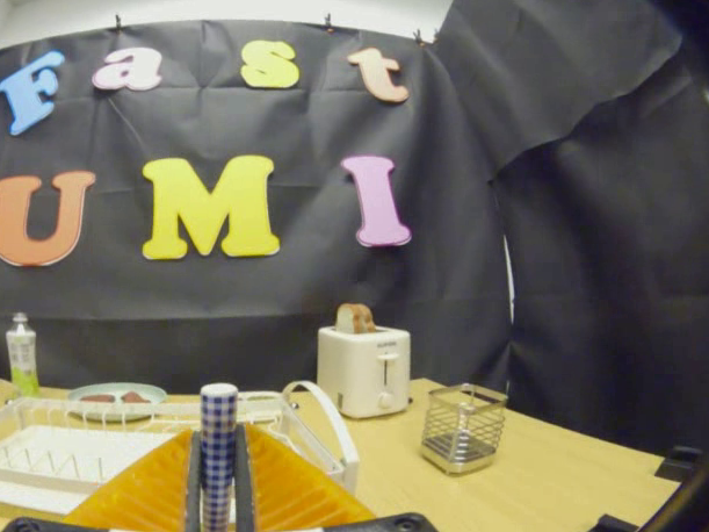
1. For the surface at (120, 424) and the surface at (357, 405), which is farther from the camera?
the surface at (357, 405)
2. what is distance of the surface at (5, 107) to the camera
676 mm
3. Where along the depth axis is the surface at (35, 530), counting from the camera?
33 mm
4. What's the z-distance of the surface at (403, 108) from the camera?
1174 mm
